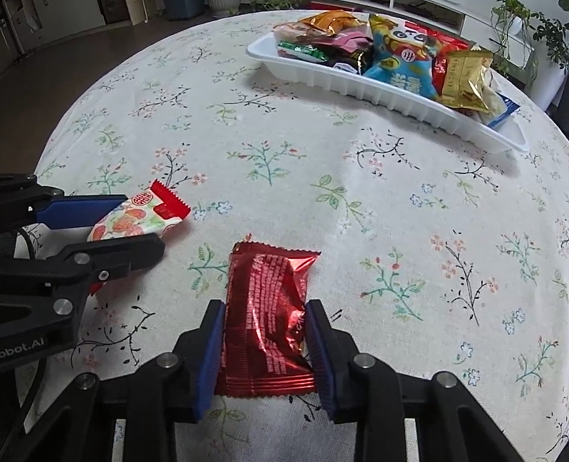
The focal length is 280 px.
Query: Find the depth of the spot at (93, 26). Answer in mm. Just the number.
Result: 2052
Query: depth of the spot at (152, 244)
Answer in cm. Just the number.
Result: 12.9
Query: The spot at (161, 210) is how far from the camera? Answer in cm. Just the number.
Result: 14.3
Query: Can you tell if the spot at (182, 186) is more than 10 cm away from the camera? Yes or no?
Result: yes
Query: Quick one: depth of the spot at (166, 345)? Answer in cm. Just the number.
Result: 11.7
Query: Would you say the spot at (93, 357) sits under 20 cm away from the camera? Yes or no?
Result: yes
